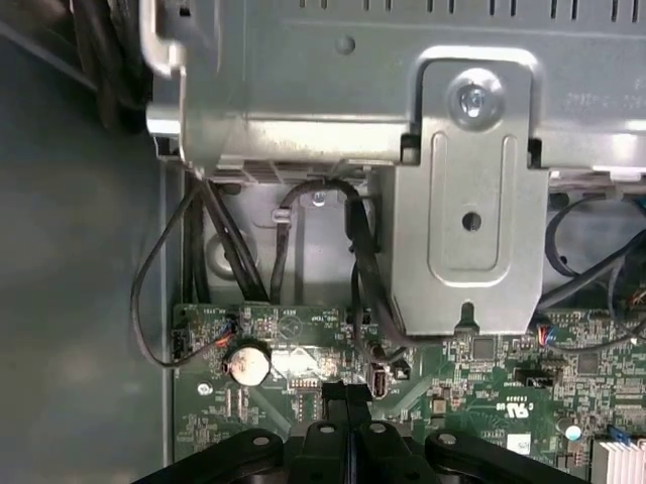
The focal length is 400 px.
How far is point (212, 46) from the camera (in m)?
0.077
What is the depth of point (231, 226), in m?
0.209
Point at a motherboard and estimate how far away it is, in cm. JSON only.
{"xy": [503, 388], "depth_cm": 21.5}
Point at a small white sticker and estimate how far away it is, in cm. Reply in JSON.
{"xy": [519, 443], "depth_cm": 21.8}
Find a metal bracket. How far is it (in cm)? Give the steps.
Position in the image: (467, 217)
Endpoints: (466, 62), (466, 322)
Size in the image = 322 − 62 = 260 px
Actual size ≈ 8.0 cm
Distance from the camera = focal length × actual size / size in the image = 400 × 8.0 / 260 = 12.3 cm
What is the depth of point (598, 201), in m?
0.224
